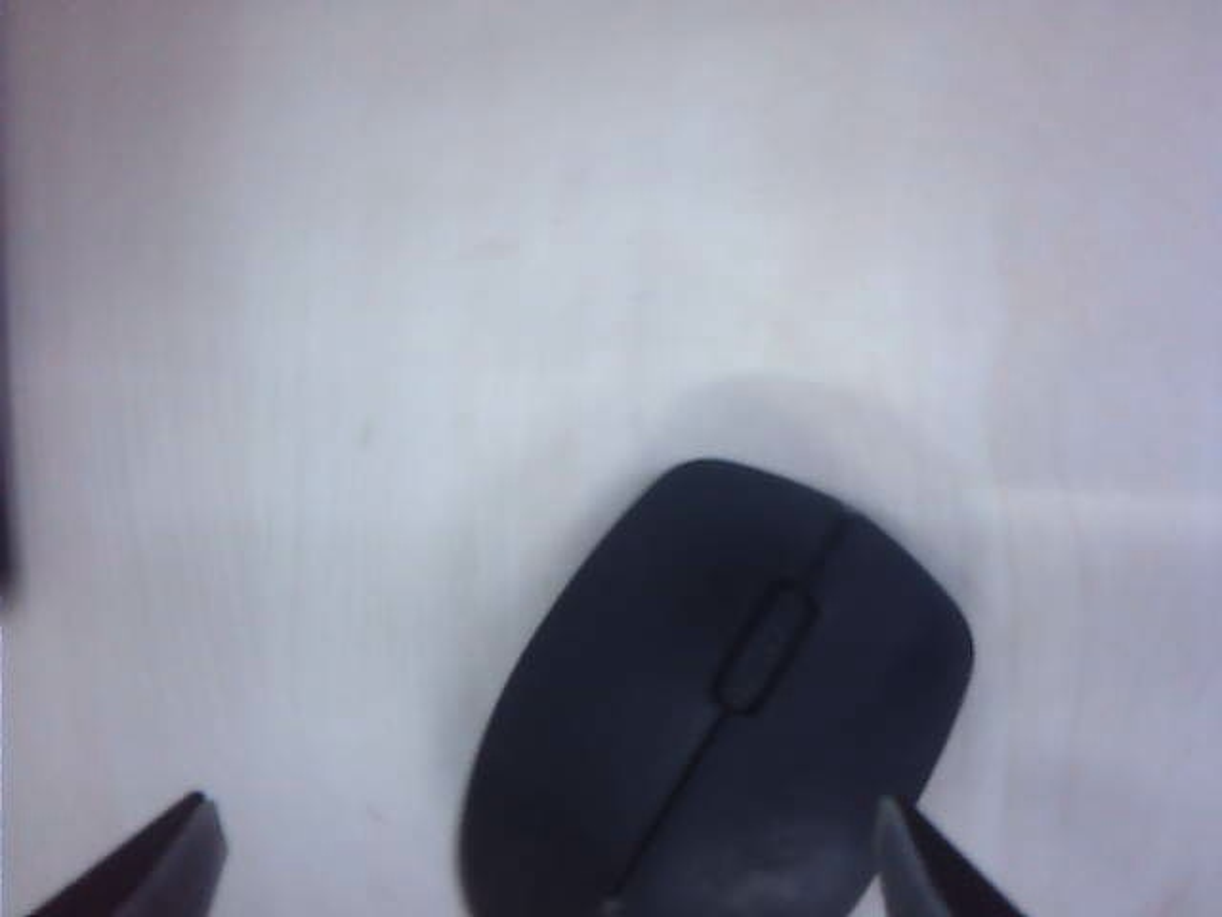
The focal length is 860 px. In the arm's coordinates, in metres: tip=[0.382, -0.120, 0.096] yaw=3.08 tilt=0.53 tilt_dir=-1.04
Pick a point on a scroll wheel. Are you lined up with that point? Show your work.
Scroll wheel: pixel (757, 650)
Spot straight below the gripper: (630, 712)
Gap right in the image ≈ 0.017 m
Gap up in the image ≈ 0.010 m
Image right, in the arm's axes = (cos(yaw), sin(yaw)) = (cos(3.08), sin(3.08)) = (-0.998, 0.062)
Image up, in the arm's axes = (-sin(yaw), cos(yaw)) = (-0.062, -0.998)
Move = gap right × image right + gap up × image up = 0.017 × (-0.998, 0.062) + 0.010 × (-0.062, -0.998) = (-0.018, -0.009) m
Target = tip + move = (0.382, -0.120) + (-0.018, -0.009) = (0.364, -0.129) m
Distance to move = √((-0.018)² + (-0.009)²) = 0.02012 m
Lined up (within 0.02 m)? 0.02012 ≥ 0.02, so no
